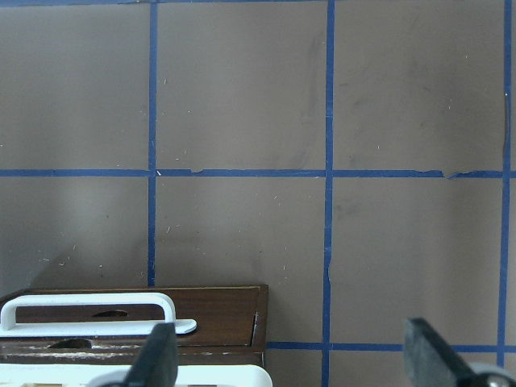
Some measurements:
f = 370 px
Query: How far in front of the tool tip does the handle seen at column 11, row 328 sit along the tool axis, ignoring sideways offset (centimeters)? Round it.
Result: Approximately 22 centimeters.
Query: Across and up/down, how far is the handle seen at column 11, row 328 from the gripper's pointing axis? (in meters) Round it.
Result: Left by 0.28 meters, then down by 0.11 meters.
